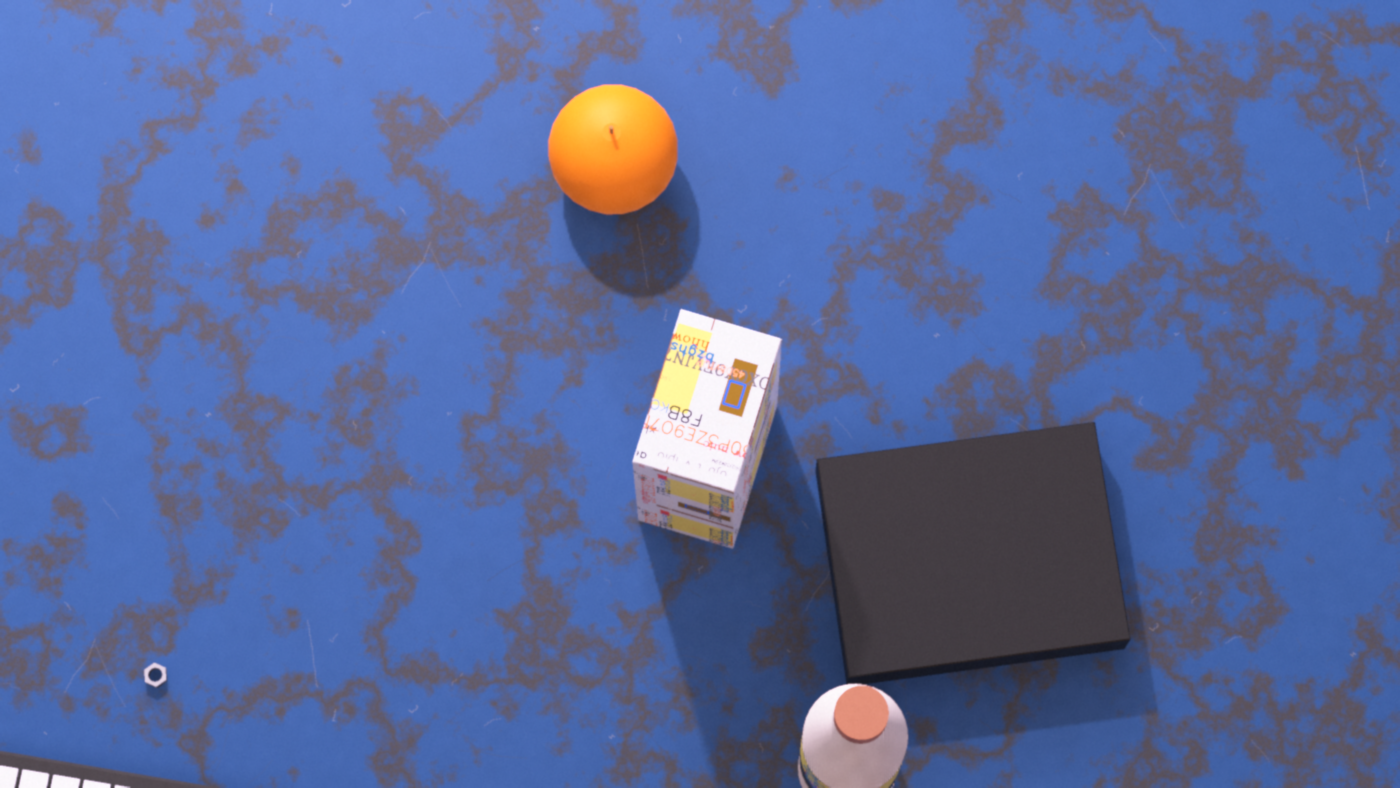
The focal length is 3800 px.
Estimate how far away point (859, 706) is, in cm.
208.4
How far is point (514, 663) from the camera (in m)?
2.32
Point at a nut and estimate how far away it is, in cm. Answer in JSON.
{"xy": [150, 670], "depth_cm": 231.9}
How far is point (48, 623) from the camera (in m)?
2.33
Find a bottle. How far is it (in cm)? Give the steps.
Location: (852, 740)
Edges: (802, 736), (907, 736)
Apparent size = 907 − 802 = 105 px
True size ≈ 6.0 cm
Depth = focal length × true size / apparent size = 3800 × 6.0 / 105 = 217.1 cm
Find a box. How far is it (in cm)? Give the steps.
Location: (971, 554)
Edges: (830, 573), (1112, 534)
Apparent size = √((1112 − 830)² + (573 − 534)²) = 285 px
True size ≈ 17.3 cm
Depth = focal length × true size / apparent size = 3800 × 17.3 / 285 = 230.7 cm
